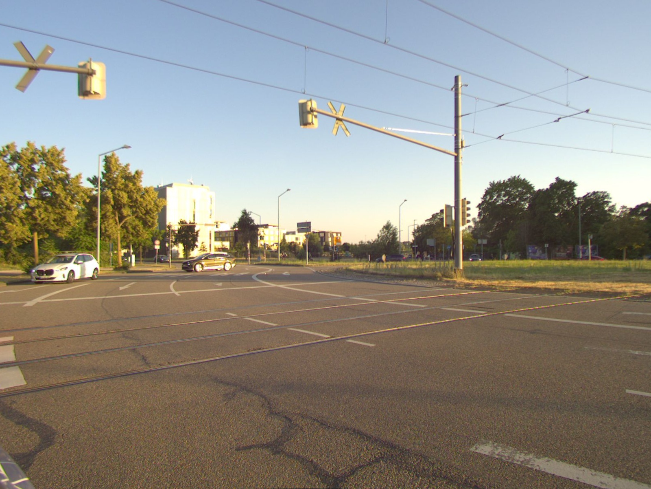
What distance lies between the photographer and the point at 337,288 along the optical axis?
15.7 metres

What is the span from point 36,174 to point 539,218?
7968 centimetres

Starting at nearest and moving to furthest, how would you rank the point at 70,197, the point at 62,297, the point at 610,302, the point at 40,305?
the point at 610,302
the point at 40,305
the point at 62,297
the point at 70,197

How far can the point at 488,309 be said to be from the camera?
31.5ft

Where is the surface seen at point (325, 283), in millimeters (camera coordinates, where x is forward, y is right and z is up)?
(18306, -19, -1719)

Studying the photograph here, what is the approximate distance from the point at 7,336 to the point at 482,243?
252 feet

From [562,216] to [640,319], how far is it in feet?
271

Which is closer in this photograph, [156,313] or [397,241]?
[156,313]

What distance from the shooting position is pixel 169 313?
9.86 m

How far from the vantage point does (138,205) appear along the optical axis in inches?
1455

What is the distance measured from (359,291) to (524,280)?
26.7 feet

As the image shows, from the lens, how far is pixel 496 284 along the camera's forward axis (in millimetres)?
15631

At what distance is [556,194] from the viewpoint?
78.3 meters

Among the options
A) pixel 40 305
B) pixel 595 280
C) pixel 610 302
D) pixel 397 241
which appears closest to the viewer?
pixel 610 302

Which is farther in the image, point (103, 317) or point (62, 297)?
point (62, 297)

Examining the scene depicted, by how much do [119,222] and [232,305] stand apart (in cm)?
3511

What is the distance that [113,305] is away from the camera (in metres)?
11.7

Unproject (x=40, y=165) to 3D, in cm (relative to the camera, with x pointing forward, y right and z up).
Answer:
(2786, -2018, 545)

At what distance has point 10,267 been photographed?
3771 centimetres

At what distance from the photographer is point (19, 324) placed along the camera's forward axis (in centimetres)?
847

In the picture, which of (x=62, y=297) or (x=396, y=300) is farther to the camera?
(x=62, y=297)

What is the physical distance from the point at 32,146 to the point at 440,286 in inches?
1148

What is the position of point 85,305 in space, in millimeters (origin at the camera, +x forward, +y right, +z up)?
(11709, -7102, -1736)
